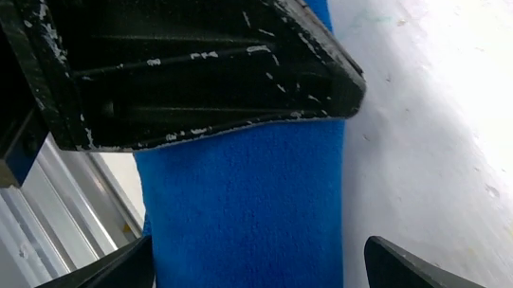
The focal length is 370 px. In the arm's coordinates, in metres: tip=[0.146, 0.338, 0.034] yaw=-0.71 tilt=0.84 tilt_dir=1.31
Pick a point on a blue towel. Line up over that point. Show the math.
Blue towel: pixel (242, 204)
Going straight down, the gripper lands at: (260, 244)
Gap right in the image ≈ 0.010 m, after correcting for the viewing angle (in raw pixels, the point is left of the landing spot)
Gap up in the image ≈ 0.022 m
Image right, in the arm's axes = (cos(yaw), sin(yaw)) = (cos(-0.71), sin(-0.71)) = (0.758, -0.652)
Image up, in the arm's axes = (-sin(yaw), cos(yaw)) = (0.652, 0.758)
Move = gap right × image right + gap up × image up = 0.010 × (0.758, -0.652) + 0.022 × (0.652, 0.758) = (0.022, 0.010) m
Goal = tip + move = (0.146, 0.338) + (0.022, 0.010) = (0.168, 0.348) m
Distance to move = √(0.022² + 0.010²) = 0.024 m
Lined up before the move (within 0.02 m)? 0.024 ≥ 0.02, so no
